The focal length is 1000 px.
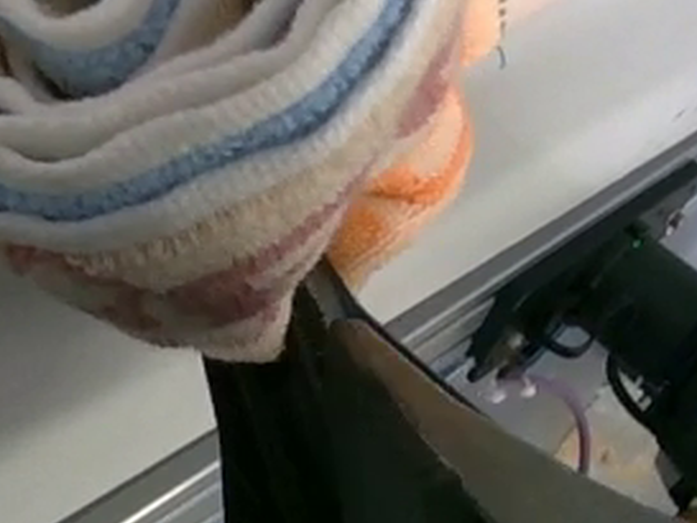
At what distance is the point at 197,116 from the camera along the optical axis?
102 millimetres

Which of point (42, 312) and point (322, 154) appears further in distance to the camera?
point (42, 312)

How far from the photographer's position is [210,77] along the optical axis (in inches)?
4.06

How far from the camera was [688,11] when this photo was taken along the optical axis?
416mm

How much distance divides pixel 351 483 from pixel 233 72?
2.26 inches

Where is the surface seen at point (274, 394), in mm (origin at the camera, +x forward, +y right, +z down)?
(171, -13, 22)

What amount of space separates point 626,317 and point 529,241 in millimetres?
90

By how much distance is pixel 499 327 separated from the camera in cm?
50.3

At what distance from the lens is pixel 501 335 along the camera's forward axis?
50.9cm

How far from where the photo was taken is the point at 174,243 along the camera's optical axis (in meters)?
0.110

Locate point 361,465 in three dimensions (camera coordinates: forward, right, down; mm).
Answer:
(122, 1, 24)

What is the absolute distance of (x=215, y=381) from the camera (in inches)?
7.09

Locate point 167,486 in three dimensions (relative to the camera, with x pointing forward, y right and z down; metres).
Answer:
(0.338, -0.061, 0.075)

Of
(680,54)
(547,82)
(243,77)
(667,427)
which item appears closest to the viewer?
(243,77)

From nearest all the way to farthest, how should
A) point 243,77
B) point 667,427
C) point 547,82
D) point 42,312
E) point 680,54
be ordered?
1. point 243,77
2. point 42,312
3. point 547,82
4. point 680,54
5. point 667,427

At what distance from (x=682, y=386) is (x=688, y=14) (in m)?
0.192

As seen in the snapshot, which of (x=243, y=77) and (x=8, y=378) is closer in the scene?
(x=243, y=77)

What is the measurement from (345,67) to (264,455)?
0.083 metres

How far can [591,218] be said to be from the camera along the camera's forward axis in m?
0.515

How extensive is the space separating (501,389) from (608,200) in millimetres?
138

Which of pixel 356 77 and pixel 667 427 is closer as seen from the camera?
pixel 356 77

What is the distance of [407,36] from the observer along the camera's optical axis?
0.353 ft

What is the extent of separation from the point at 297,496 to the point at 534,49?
0.201 m
